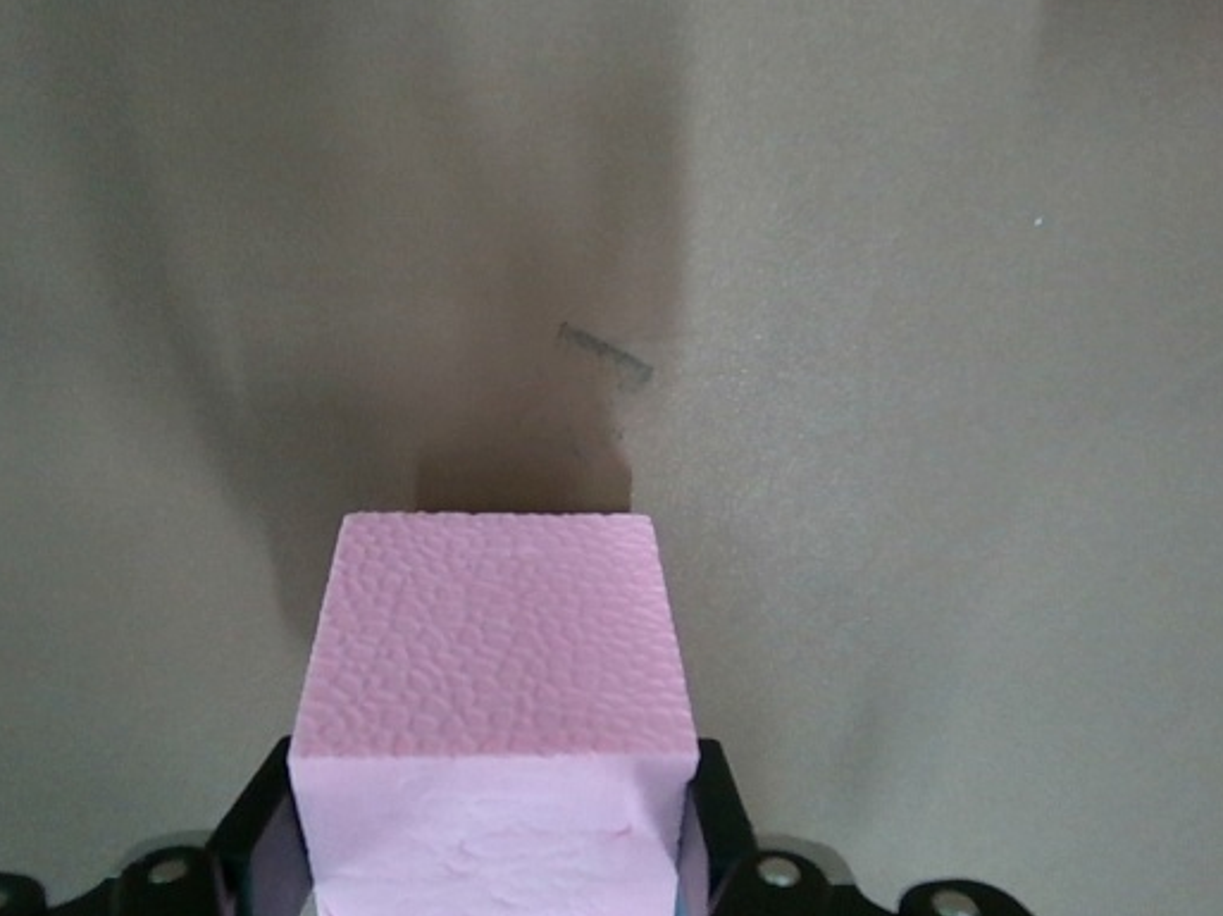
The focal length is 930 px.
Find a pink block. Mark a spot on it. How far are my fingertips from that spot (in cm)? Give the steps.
Where the fingertips would meet: pixel (497, 817), depth ≈ 16.4 cm
Pink block: pixel (492, 757), depth ≈ 13.4 cm
Ahead = object depth − fingertip depth = 13.4 − 16.4 = -3.0 cm
Right of the fingertips ≈ 0.1 cm
Down from the fingertips ≈ -2.0 cm
Straight-line distance = √(ahead² + right² + down²) = √((-3.0)² + 0.1² + (-2.0)²) = 3.6 cm
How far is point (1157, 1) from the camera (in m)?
0.146
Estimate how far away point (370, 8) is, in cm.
14.4
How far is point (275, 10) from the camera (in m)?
0.144
